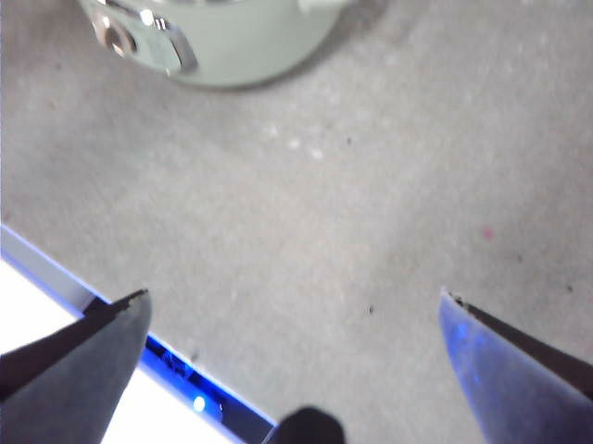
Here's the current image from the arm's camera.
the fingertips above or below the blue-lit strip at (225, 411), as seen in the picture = Above.
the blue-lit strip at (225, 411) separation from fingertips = 8 centimetres.
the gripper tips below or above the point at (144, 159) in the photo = Below.
